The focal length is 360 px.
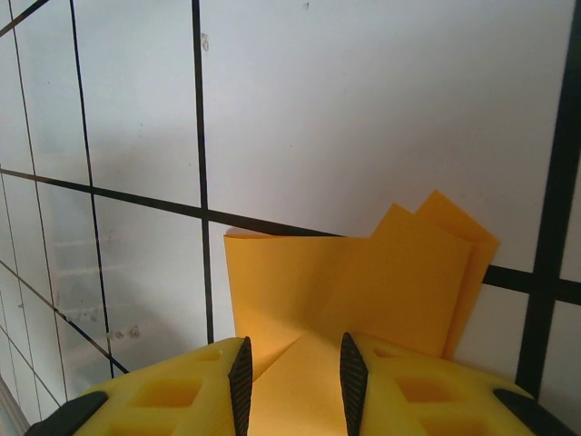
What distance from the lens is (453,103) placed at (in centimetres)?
6.9

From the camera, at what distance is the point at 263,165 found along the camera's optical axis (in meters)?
0.104

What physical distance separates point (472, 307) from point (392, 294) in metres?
0.017

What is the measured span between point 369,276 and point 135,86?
0.121 m

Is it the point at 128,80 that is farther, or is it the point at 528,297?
the point at 128,80

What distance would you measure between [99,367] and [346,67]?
23.6 centimetres

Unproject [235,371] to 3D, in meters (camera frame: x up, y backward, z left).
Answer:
(-0.032, -0.075, 0.011)

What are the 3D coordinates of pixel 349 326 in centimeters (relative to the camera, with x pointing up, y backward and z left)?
(-2.7, -9.1, -1.5)

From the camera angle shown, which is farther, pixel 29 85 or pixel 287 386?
pixel 29 85

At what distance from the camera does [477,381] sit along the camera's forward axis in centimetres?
6.5

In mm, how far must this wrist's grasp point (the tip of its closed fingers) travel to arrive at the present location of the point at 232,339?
18

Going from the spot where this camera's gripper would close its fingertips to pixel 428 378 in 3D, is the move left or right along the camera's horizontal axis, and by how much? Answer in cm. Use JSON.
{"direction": "right", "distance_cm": 2.5}

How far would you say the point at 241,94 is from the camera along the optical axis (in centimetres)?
10.6

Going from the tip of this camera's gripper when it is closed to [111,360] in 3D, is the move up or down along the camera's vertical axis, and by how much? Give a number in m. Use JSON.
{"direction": "down", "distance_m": 0.048}

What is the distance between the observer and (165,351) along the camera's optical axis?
0.536 ft

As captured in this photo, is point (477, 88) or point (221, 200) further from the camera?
point (221, 200)

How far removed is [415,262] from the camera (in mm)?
78

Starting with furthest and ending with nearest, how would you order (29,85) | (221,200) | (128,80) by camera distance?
(29,85)
(128,80)
(221,200)

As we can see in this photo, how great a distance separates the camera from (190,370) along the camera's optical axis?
0.072 metres

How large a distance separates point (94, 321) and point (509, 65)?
23.9cm

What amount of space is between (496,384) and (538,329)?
1.3cm

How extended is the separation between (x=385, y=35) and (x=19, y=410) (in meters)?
0.591

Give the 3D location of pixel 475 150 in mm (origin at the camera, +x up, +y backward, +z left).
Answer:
(14, -67, -35)

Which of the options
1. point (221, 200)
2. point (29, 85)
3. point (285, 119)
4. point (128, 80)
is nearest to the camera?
point (285, 119)

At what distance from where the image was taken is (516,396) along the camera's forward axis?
6.1 centimetres

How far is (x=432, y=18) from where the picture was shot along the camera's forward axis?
0.069m

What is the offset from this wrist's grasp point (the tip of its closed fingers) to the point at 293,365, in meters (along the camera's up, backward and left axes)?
(-0.009, -0.014, 0.001)
